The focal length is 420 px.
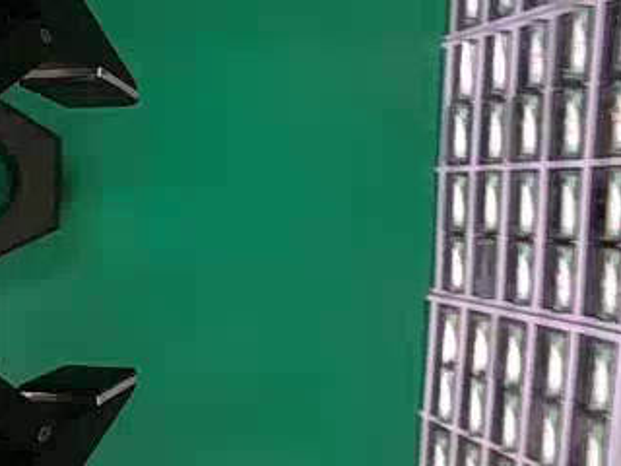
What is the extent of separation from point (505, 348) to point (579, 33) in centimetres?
34.2

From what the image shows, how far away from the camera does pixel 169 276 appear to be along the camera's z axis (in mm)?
399

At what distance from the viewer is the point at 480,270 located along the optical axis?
1.645 ft

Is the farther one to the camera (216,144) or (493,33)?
(493,33)

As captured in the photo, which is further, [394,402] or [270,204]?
[394,402]

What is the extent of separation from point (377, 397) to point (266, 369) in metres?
0.163

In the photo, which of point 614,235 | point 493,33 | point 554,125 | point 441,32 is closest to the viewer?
point 614,235

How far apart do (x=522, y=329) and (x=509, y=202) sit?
14.3 cm

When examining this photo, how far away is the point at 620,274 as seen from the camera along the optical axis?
15.27 inches

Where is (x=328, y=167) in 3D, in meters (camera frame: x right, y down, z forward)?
(0.021, -0.073, 0.470)

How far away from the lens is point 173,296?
1.315 feet

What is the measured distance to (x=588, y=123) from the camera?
406 mm

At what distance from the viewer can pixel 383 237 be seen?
513mm

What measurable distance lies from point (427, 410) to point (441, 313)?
13.5 centimetres

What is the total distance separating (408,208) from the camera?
0.528 m

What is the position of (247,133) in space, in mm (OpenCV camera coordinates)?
(-62, -100, 422)

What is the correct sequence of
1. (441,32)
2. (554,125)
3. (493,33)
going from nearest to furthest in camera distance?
(554,125) → (493,33) → (441,32)

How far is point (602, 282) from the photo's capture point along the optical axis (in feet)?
1.309

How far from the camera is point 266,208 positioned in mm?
439

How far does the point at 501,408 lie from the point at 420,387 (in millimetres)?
114

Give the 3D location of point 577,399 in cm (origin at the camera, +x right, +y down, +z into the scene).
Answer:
(27.3, 17.0, 41.1)

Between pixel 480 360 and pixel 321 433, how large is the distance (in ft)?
0.685
